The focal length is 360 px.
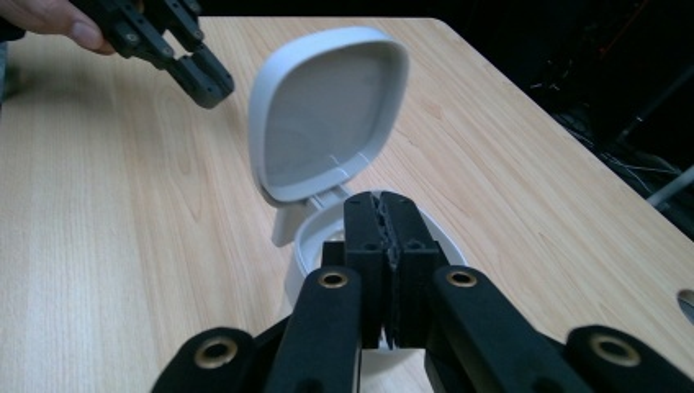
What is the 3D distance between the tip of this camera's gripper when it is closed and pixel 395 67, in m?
0.08

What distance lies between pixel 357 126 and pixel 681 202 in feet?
6.14

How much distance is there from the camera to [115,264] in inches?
9.41

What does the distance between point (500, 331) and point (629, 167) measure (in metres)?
2.00

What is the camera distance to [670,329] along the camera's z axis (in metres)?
0.31

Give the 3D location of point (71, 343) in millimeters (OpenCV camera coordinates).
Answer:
(-160, 86, 206)

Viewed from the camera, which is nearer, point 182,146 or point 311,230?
point 311,230

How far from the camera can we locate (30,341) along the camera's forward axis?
0.20 m

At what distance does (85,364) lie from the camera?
0.20 m

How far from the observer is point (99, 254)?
0.24 m

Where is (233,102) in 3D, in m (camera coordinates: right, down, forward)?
(-0.118, -0.097, 0.369)

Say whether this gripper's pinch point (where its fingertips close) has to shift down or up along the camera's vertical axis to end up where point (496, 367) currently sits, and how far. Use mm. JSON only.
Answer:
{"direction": "down", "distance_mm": 18}

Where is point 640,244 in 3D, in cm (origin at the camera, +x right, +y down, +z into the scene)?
(30.8, 5.1, 36.9)

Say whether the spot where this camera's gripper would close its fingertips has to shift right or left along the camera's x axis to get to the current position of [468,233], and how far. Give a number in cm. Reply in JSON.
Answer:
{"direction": "right", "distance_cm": 10.4}

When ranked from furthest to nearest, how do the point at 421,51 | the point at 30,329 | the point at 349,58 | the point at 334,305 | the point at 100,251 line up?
the point at 421,51, the point at 100,251, the point at 30,329, the point at 349,58, the point at 334,305

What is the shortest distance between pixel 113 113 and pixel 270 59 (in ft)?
0.91

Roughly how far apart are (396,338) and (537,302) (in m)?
0.27

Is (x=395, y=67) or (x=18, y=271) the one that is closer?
(x=395, y=67)

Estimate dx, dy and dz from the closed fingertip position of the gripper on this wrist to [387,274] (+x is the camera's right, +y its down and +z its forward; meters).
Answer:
(0.000, 0.011, -0.032)

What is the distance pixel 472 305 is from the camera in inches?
2.46

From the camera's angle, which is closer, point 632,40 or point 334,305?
point 334,305

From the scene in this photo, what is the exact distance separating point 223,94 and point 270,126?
0.18 meters

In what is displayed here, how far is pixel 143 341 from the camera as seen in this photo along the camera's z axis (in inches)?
8.43

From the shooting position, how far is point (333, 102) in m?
0.15

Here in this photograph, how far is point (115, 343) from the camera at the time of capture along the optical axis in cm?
21.0

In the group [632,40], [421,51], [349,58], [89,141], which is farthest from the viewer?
[632,40]

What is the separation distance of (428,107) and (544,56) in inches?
53.66
